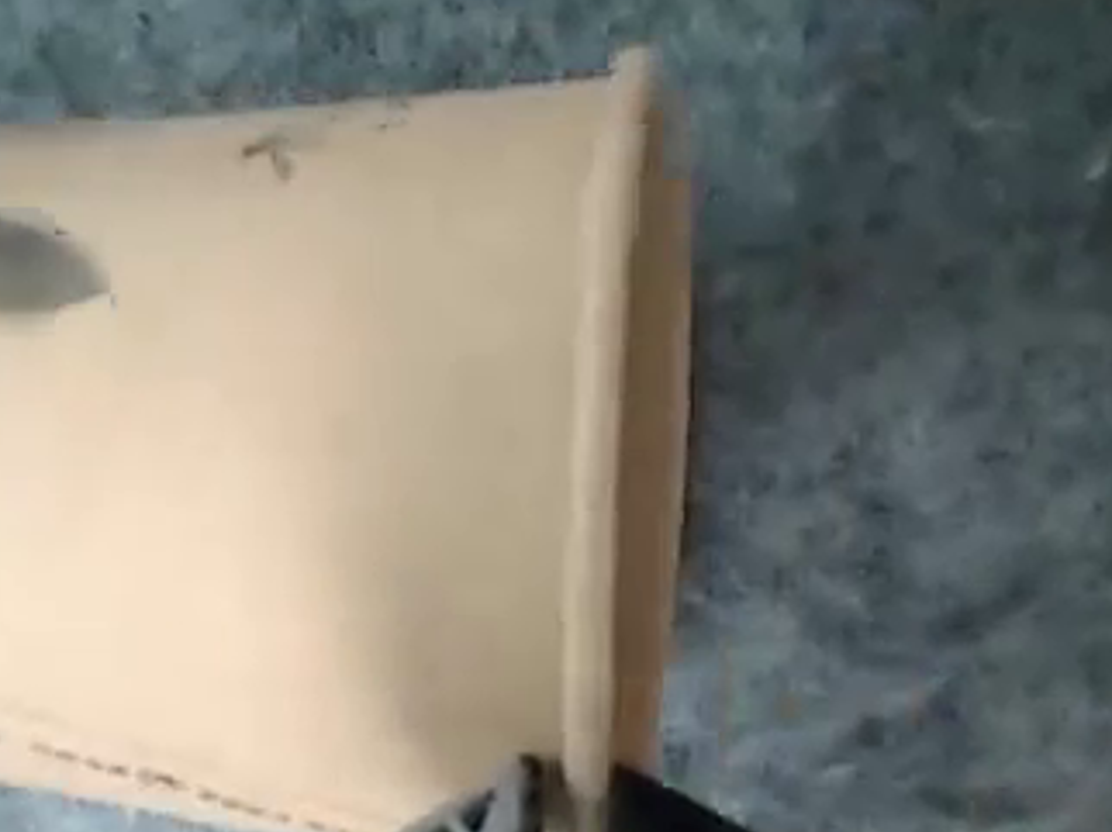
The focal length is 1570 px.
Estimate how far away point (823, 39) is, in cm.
14.0
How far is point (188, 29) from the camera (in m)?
0.14
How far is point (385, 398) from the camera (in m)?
0.13
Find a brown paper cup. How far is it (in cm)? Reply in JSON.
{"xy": [160, 588], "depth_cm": 14.2}
